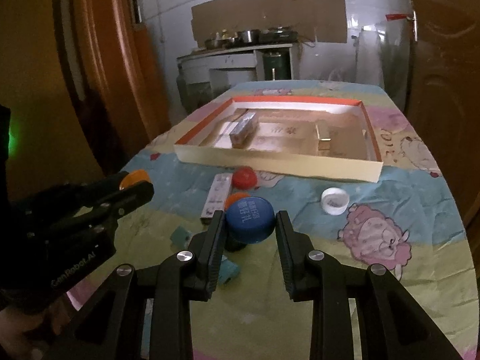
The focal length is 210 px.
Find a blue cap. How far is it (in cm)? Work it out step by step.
Position in the image: (251, 215)
Endpoints: (245, 197), (256, 243)
Span in the image = √((256 − 245)² + (243 − 197)²) = 47 px
Physical span ≈ 2.8 cm
Depth = focal length × physical span ÷ span in the image = 210 × 2.8 ÷ 47 = 12.5 cm
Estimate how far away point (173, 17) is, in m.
2.082
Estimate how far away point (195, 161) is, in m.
0.310
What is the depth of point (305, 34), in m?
1.790
